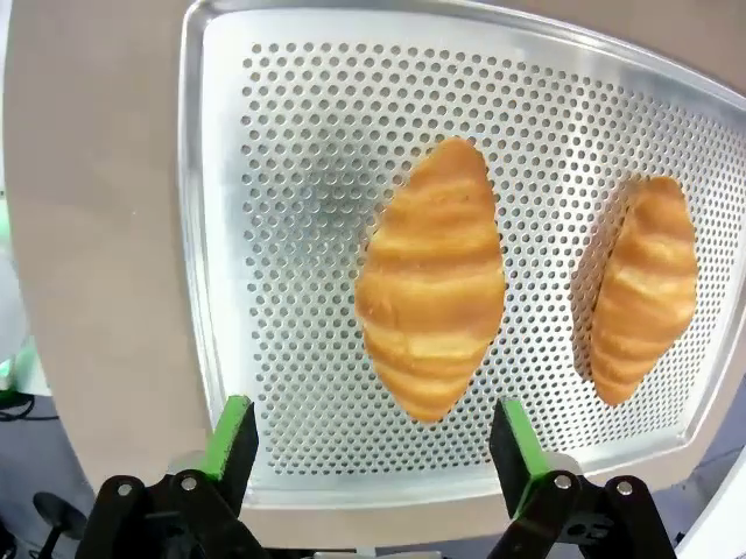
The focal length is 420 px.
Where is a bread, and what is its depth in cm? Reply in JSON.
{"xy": [431, 284], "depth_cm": 17.5}
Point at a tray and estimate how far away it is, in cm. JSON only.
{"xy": [311, 104], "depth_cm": 18.4}
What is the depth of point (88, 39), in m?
0.154
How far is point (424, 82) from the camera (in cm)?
18.4
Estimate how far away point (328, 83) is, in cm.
17.9
